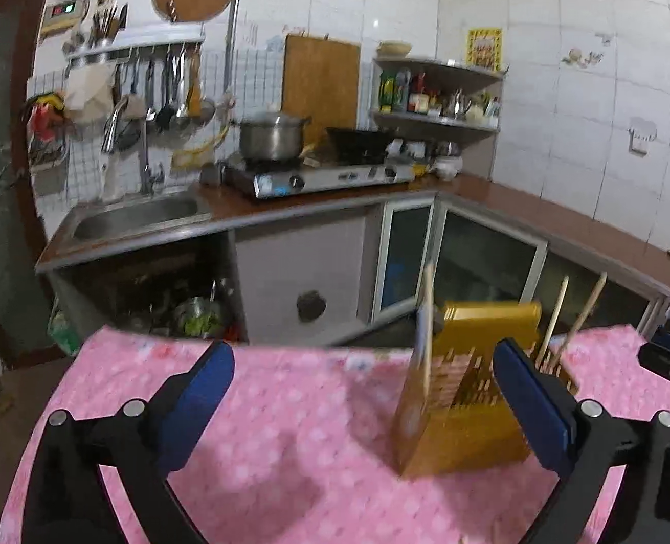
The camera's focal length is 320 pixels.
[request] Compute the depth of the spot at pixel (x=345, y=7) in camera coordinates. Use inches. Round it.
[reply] Depth: 48 inches.
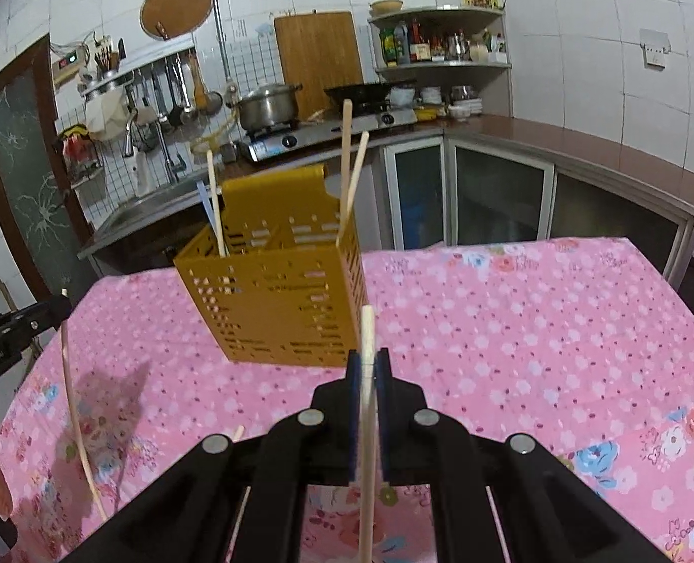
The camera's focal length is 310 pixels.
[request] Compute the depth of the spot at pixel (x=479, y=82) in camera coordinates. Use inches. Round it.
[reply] Depth: 56 inches.
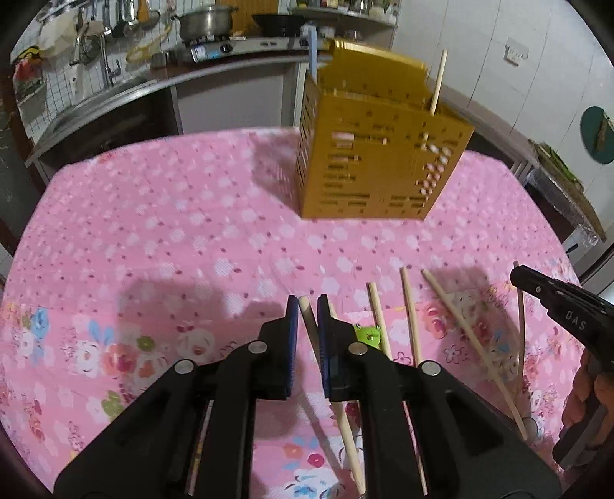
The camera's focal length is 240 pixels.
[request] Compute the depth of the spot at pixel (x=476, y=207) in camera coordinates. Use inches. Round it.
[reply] Depth: 12 inches.
